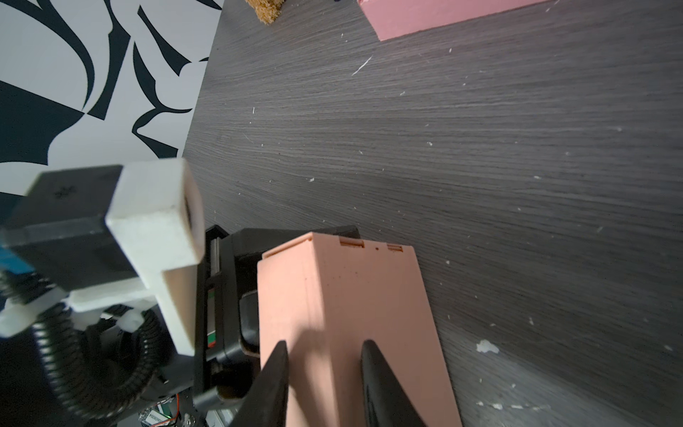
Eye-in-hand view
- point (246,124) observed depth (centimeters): 37
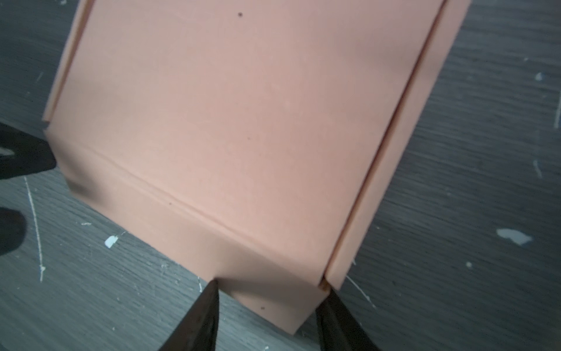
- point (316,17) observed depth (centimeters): 7
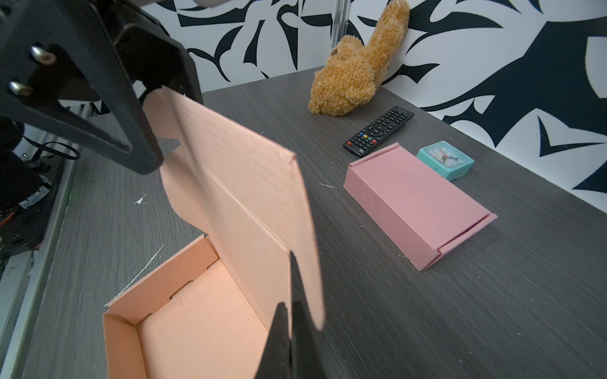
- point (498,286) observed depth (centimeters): 24
